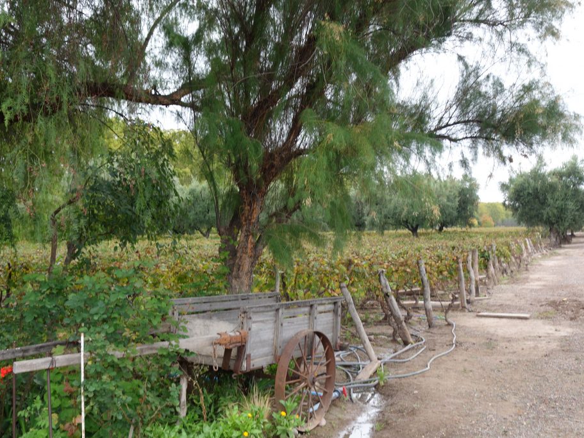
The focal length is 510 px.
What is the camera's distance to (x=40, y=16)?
4.11 metres

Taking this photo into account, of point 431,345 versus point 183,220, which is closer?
point 183,220

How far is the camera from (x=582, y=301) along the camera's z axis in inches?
483

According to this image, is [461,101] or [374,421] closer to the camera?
[374,421]

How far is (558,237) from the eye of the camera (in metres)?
42.2

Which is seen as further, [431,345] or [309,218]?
[431,345]

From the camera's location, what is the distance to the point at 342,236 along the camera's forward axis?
638 centimetres

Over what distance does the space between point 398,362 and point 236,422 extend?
3.58m

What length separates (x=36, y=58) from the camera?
159 inches

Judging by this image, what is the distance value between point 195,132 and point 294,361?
8.76 ft

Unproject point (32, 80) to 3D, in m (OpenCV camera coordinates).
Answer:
(-2.15, -1.15, 4.17)

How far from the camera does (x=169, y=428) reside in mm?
3996

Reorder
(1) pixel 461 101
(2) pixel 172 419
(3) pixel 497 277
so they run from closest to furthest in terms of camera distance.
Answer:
(2) pixel 172 419, (1) pixel 461 101, (3) pixel 497 277

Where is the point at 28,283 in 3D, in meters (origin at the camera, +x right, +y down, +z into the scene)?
(-2.73, 0.67, 5.23)

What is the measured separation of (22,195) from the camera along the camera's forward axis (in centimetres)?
410

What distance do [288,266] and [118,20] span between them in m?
3.41

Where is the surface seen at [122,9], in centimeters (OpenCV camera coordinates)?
(-161, -198, 478)

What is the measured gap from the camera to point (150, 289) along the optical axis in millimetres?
6192

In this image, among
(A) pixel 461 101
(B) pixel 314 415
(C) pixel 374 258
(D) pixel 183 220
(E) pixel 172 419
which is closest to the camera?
(E) pixel 172 419

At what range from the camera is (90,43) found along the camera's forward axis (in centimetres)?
466

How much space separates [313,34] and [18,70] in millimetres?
2965

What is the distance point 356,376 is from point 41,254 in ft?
25.0

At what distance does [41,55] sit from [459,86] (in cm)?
514
